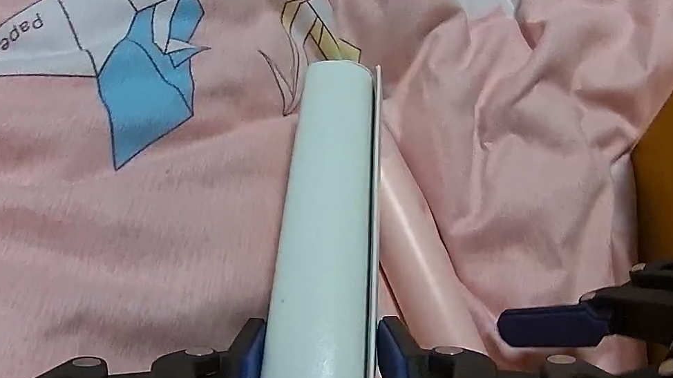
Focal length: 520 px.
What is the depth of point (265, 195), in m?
0.181
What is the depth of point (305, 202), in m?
0.141
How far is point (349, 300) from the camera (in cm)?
12.7
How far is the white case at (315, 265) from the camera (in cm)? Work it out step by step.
True size ≈ 2.7 cm
Edge pixels: (275, 264), (377, 269)
Apparent size = √((377 − 275)² + (269 − 264)²) = 102 px
Depth = focal length × true size / apparent size = 520 × 2.7 / 102 = 13.8 cm
